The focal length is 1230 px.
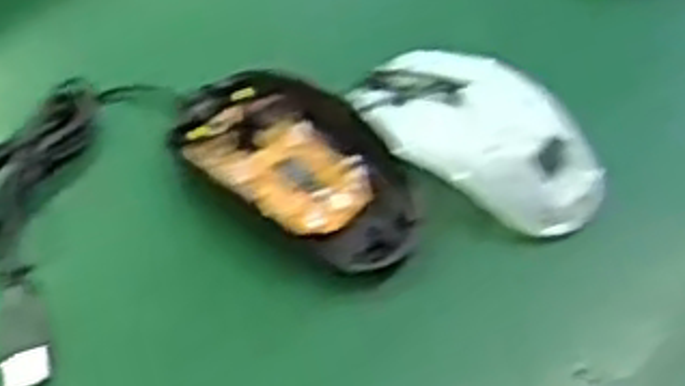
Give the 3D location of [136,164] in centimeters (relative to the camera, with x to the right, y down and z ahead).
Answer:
(-7.9, -1.1, 47.1)

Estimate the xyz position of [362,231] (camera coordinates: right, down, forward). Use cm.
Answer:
(0.8, 1.4, 46.2)

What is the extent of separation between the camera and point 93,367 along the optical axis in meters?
0.433

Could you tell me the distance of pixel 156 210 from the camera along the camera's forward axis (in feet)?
1.519

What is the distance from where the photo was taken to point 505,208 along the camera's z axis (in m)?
0.467

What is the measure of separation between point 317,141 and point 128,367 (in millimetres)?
113

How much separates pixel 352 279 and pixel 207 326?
0.055 meters

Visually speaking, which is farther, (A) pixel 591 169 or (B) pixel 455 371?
(A) pixel 591 169

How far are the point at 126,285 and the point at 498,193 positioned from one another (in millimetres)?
143

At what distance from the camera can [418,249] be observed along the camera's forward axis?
45.8 centimetres

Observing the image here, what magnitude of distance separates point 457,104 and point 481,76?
19 millimetres

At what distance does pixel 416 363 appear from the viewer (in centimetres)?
43.7

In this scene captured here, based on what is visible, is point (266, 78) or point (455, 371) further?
point (266, 78)

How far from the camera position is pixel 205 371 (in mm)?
434

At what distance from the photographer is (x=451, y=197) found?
0.467 m

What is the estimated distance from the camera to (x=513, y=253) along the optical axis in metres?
0.467

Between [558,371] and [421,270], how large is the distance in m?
0.060

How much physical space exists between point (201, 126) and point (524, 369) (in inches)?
5.97

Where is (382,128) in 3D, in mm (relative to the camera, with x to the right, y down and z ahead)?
(15, -25, 476)

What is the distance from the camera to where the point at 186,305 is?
44.6 centimetres
